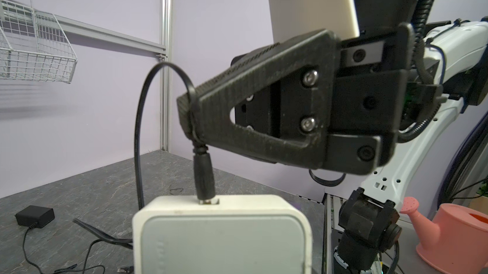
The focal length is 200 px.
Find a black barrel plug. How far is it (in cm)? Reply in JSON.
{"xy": [204, 179], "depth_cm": 8.1}
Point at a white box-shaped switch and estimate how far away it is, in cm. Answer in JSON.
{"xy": [219, 266], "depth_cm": 7.5}
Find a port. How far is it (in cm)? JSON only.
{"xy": [209, 201], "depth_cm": 8.2}
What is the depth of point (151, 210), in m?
0.075
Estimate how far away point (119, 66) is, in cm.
68.4
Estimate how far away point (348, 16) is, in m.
0.106
